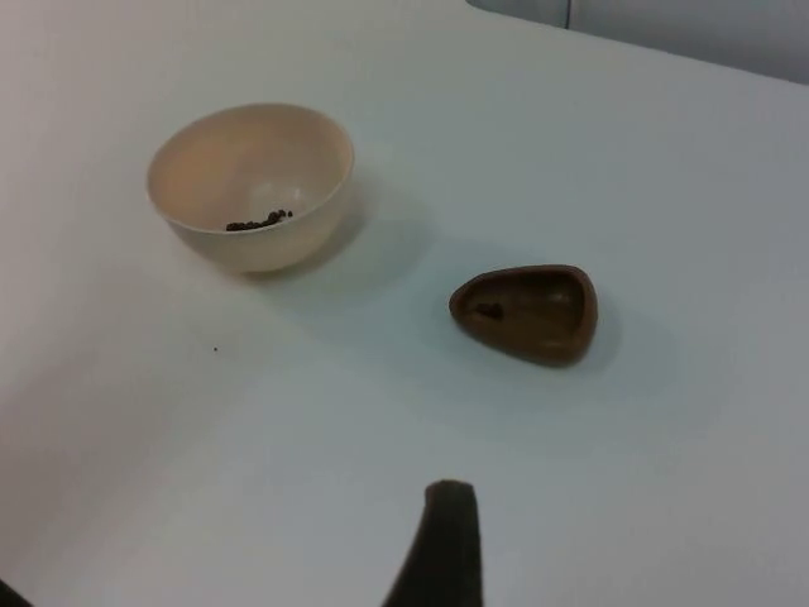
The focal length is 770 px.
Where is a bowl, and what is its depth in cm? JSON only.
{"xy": [245, 163], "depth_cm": 60.5}
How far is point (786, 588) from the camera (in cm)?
38.7
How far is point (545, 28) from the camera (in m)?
0.774
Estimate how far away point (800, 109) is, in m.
0.653
